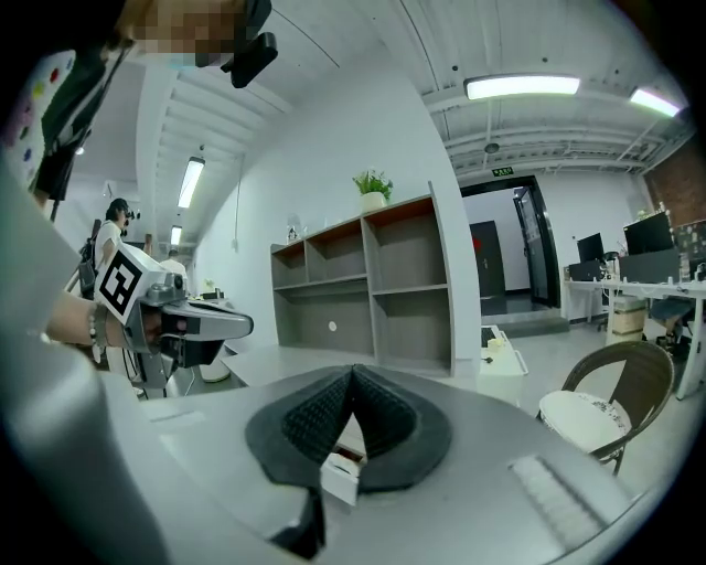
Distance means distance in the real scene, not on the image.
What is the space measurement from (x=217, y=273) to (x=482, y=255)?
572.2 centimetres

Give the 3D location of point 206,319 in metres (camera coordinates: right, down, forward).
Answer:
(-0.152, 0.041, 0.138)

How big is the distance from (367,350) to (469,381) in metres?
0.43

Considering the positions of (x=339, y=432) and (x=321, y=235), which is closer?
(x=339, y=432)

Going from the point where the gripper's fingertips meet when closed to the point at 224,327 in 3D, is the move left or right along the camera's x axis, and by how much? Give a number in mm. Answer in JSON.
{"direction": "left", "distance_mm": 132}

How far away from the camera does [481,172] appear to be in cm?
210.0

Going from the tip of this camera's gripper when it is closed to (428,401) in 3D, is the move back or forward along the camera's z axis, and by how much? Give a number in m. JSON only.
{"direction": "back", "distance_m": 0.051}

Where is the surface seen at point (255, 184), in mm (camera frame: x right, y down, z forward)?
(-930, -906, 1332)

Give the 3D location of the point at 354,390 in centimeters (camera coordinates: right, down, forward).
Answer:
(0.1, 7.2, 9.7)

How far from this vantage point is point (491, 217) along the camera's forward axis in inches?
117.92

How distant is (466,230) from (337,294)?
1.988ft

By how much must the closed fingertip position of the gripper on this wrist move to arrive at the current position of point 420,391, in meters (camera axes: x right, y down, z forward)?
(0.038, -0.002, -0.041)

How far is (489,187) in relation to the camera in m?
2.38

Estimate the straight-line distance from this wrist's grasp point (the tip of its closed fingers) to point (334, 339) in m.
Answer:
0.75

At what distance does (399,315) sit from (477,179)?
331.0 cm

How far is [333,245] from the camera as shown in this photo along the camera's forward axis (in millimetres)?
806

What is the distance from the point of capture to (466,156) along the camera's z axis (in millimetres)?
1928

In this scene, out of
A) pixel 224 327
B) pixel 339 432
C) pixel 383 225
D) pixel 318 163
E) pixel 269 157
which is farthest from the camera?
pixel 269 157

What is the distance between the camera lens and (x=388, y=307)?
2.142ft

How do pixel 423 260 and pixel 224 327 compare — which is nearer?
pixel 224 327

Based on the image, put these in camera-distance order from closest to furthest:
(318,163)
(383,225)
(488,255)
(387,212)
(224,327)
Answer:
1. (224,327)
2. (387,212)
3. (383,225)
4. (318,163)
5. (488,255)

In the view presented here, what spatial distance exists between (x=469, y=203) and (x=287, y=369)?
444.7 centimetres

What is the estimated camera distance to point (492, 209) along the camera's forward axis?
9.620 feet

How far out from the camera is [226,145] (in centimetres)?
139.8

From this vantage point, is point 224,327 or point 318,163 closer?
point 224,327

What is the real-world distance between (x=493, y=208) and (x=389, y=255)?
13.319 feet

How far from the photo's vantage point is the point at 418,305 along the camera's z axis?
58.9 centimetres
